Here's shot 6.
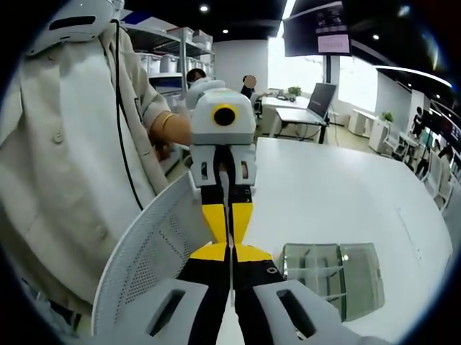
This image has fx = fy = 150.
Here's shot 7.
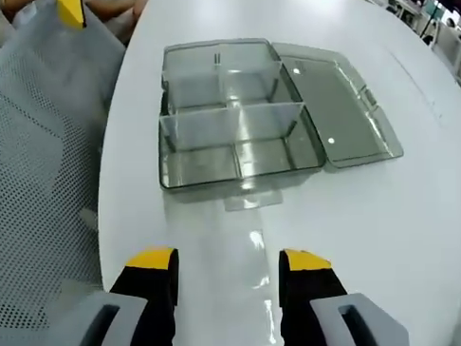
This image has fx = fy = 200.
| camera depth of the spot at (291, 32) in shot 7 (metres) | 0.279 |
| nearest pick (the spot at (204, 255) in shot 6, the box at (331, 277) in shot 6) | spot at (204, 255) in shot 6 |
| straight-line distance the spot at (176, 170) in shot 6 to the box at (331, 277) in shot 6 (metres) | 2.050 |
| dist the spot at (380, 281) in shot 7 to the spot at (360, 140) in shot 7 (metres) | 0.145 |
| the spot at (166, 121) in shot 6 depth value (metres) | 0.320 |
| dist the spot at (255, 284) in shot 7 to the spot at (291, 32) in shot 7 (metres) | 0.370 |
